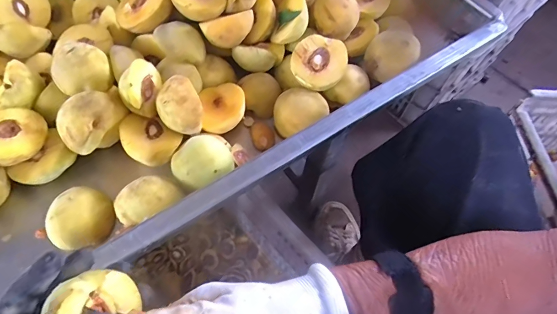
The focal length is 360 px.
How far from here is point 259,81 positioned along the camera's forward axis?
0.441m

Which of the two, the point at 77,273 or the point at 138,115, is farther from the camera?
the point at 138,115

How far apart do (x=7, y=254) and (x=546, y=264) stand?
47.0 centimetres

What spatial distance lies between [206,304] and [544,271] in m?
0.238

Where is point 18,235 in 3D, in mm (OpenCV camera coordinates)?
(-261, 79, 364)

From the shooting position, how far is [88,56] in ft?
1.238

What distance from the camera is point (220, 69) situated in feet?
1.460

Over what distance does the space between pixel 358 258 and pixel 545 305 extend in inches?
11.75

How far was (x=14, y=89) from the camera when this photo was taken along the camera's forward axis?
1.217 feet

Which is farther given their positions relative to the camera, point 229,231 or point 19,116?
point 229,231

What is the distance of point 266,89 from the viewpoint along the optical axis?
44.0cm

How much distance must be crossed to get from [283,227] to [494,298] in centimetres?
27.4

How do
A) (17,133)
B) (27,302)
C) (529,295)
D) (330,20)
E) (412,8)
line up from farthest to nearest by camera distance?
(412,8) → (330,20) → (17,133) → (529,295) → (27,302)

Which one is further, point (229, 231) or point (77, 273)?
point (229, 231)

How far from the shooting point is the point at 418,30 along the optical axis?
1.854 feet

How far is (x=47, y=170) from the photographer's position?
363mm

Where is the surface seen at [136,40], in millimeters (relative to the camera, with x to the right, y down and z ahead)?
(-170, -140, 433)

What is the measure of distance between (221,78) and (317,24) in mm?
139

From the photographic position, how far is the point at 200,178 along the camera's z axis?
0.357 metres

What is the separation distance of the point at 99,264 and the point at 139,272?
0.430m

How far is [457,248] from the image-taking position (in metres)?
0.282

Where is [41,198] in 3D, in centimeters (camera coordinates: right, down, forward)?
(-25.6, 4.5, 39.0)

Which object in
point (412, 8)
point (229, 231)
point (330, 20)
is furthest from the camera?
point (229, 231)
